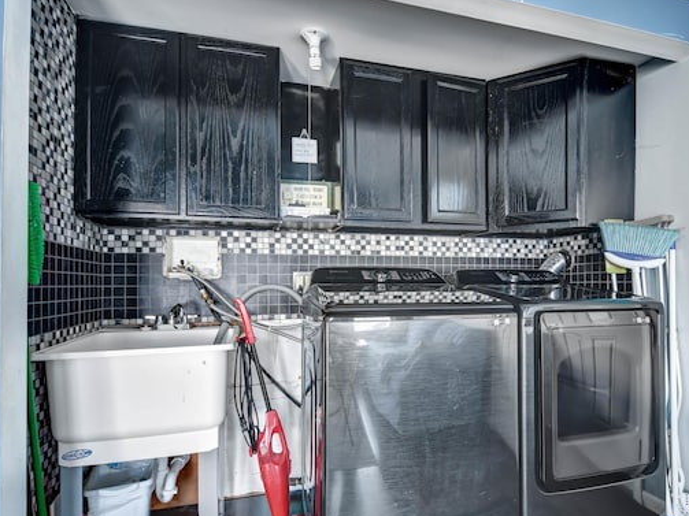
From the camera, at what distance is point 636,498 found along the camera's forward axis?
54.9 inches

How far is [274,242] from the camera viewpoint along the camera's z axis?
2310 mm

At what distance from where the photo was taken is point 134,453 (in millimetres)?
1371

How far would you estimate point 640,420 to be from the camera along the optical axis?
56.4 inches

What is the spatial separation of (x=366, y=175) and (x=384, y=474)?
1.45 meters

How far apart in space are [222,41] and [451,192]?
1392mm

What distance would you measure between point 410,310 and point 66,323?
1359 millimetres

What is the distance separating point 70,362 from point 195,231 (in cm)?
103

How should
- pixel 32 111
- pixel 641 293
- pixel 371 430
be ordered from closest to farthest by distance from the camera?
pixel 371 430
pixel 32 111
pixel 641 293

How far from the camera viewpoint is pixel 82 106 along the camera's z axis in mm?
1816

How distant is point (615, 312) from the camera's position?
143 cm

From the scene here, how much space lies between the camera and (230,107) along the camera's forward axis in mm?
1961

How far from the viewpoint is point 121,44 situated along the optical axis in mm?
1867

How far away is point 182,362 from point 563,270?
217cm

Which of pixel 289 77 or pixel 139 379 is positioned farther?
pixel 289 77

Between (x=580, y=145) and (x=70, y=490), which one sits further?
(x=580, y=145)

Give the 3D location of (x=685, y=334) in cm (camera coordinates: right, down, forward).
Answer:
(160, 36, 166)

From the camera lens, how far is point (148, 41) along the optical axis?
74.7 inches

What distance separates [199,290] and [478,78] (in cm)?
201

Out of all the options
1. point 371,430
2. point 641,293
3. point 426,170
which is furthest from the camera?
point 426,170

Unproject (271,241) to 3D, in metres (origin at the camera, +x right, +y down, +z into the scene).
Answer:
(-0.41, -0.09, 2.31)

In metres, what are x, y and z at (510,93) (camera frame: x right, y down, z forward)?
(0.98, -0.96, 2.21)

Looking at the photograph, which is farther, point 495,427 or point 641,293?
point 641,293
